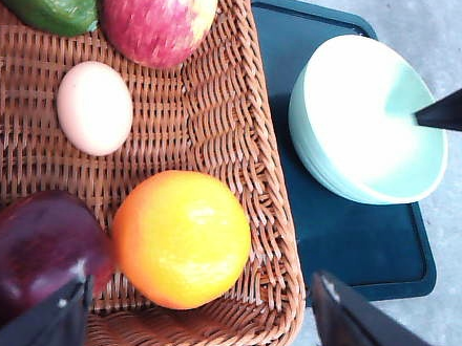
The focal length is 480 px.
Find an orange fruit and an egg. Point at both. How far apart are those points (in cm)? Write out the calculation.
Orange fruit: pixel (180, 231), depth ≈ 24.4 cm
Egg: pixel (93, 100), depth ≈ 27.2 cm
Gap across the image ≈ 8.8 cm
Depth gap = 27.2 - 24.4 = 2.8 cm
Distance = √(gap across the image² + depth gap²) = √(8.8² + 2.8²) = 9.2 cm
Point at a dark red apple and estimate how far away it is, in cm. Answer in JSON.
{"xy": [44, 241], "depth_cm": 21.3}
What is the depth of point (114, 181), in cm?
30.4
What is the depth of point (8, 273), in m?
0.208
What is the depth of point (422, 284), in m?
0.402
